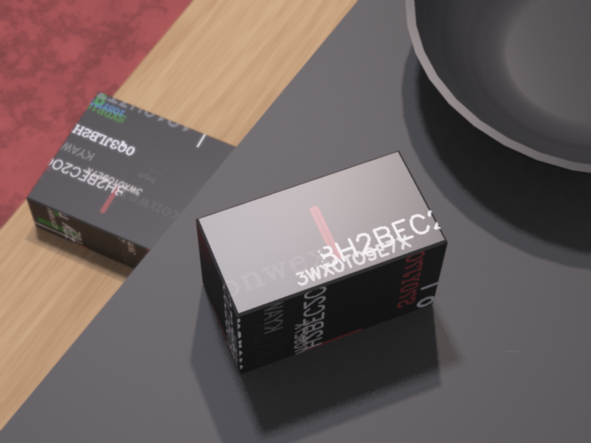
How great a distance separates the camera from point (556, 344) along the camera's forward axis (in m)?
0.40

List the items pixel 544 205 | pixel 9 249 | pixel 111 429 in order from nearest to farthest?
pixel 111 429, pixel 544 205, pixel 9 249

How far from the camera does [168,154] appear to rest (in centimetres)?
80.0

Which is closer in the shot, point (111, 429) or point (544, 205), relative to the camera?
point (111, 429)

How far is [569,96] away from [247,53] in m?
0.47

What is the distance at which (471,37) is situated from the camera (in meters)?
0.45

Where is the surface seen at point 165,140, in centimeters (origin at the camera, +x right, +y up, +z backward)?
(-8.4, 5.2, -80.6)

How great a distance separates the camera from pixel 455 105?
40.9cm

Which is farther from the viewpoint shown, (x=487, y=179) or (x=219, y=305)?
(x=487, y=179)

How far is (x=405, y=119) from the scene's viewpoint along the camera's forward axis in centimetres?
44.3

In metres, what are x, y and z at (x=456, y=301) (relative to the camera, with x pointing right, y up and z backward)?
(0.052, -0.026, -0.407)

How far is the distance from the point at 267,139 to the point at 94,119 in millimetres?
396

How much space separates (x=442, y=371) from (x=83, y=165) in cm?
44.7

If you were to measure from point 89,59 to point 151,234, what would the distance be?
121.5 cm

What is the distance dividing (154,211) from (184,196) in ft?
0.07

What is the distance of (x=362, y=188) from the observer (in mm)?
378

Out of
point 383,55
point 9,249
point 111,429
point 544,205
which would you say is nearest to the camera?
point 111,429

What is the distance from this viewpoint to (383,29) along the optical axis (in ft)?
1.52

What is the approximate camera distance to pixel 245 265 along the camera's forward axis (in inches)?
14.35

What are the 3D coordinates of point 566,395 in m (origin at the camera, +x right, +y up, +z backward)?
(0.084, -0.054, -0.391)

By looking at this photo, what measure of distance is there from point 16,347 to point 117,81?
3.884 feet

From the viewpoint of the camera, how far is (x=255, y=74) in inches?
34.60

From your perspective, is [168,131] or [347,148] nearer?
[347,148]
